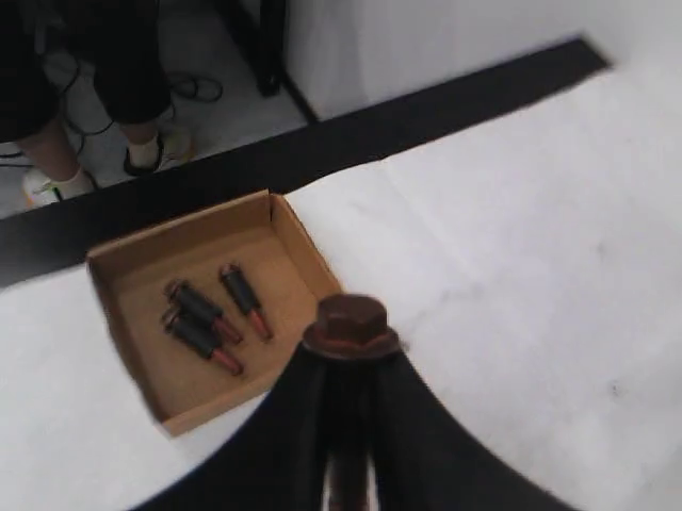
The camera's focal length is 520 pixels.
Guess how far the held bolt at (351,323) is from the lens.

0.100 meters

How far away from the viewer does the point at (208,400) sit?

0.369 meters

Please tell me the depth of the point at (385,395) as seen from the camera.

0.093 meters

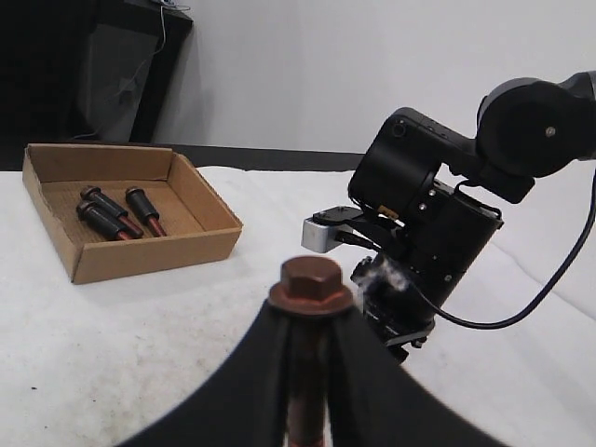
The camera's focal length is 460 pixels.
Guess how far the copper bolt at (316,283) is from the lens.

0.098 meters

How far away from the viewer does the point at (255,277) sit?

0.470 meters

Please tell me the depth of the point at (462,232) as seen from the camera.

0.327 meters

